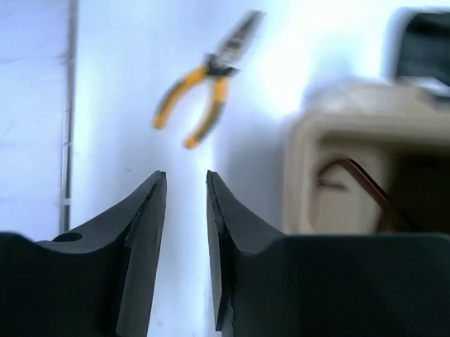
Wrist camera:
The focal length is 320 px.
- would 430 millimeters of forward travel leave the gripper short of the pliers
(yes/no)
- No
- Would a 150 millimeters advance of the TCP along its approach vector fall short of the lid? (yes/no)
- No
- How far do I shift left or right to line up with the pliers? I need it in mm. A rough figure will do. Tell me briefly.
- 26 millimeters right, more or less.
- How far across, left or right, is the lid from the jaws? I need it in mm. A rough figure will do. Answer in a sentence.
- It's 152 millimeters right.
